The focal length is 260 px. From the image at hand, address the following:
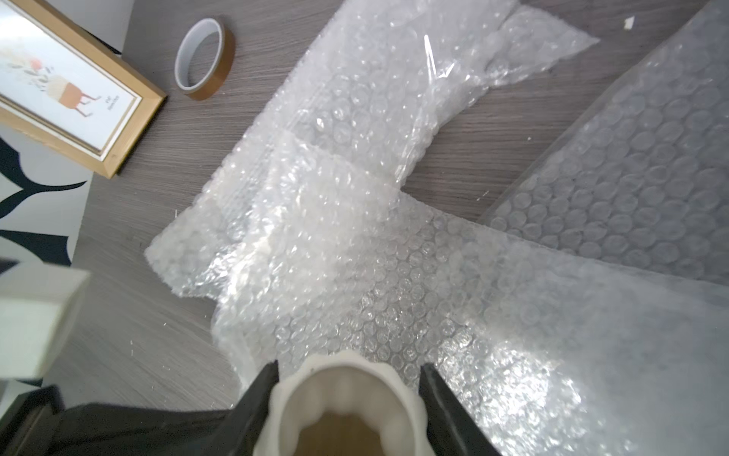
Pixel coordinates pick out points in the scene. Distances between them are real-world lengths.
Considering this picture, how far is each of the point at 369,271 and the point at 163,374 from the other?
27.3 centimetres

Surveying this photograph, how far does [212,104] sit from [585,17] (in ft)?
1.117

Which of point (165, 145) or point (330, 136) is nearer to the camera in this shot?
point (330, 136)

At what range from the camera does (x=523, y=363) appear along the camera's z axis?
13.9 centimetres

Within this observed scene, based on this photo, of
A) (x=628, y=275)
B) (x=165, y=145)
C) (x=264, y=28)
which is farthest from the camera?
(x=165, y=145)

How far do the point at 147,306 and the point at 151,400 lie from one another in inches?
3.83

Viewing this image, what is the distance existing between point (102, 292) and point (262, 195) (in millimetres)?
392

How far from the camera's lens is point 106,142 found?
34.1 cm

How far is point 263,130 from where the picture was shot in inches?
5.14

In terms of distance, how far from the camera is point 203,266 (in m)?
0.134

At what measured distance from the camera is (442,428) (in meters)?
0.068

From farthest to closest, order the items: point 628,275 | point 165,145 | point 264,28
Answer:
point 165,145 → point 264,28 → point 628,275

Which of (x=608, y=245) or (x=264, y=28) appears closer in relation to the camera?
(x=608, y=245)

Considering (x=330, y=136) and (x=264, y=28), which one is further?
(x=264, y=28)

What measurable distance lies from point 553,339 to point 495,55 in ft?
0.456

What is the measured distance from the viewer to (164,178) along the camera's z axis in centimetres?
32.7

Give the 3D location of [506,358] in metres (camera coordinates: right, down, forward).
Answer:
(0.086, 0.068, 0.143)

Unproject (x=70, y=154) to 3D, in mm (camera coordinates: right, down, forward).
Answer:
(-367, -91, 331)

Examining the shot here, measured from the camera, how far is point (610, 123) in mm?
137

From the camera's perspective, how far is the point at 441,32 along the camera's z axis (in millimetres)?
122

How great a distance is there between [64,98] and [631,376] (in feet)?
1.819

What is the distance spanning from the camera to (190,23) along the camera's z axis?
34.9 centimetres

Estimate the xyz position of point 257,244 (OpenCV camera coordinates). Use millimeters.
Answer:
(-49, 7, 131)
